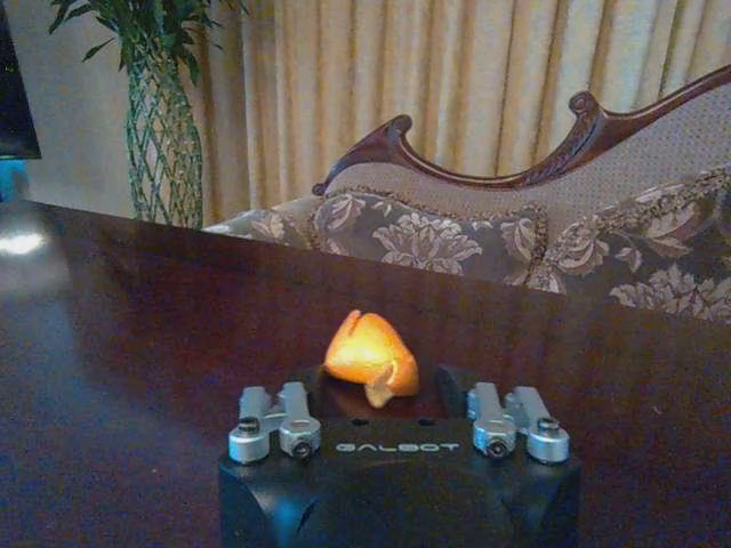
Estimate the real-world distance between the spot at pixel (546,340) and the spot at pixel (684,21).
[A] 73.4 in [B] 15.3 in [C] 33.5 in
A
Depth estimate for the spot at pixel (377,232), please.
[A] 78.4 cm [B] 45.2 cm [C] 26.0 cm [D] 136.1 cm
D
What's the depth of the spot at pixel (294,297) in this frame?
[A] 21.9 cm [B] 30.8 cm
B
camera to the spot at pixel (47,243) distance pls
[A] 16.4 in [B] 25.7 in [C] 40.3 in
A
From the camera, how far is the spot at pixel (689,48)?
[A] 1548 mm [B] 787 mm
A
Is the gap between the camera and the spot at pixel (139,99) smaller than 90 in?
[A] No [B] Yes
B
